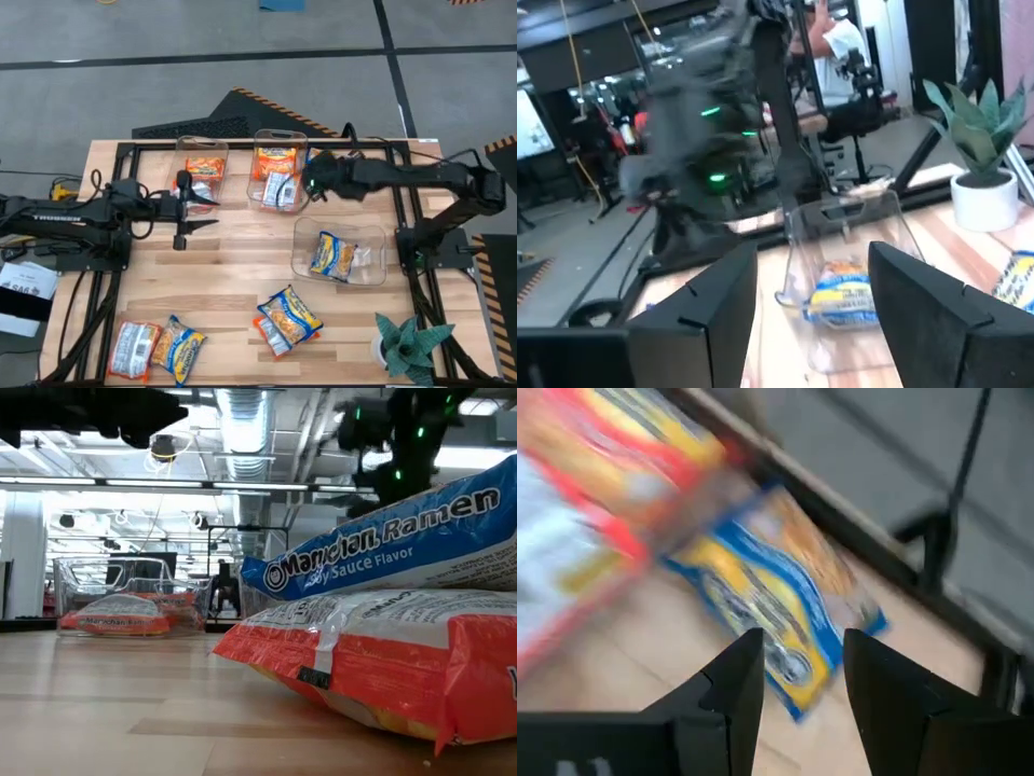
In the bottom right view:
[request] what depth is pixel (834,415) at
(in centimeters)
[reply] 156.2 cm.
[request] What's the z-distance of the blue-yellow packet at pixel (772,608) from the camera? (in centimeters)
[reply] 21.6 cm.
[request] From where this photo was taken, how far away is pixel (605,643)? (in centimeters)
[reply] 21.4 cm.
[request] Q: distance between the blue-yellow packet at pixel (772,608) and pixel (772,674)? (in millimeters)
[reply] 40 mm.
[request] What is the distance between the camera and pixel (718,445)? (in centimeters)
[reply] 25.0 cm.
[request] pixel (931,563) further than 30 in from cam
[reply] No.
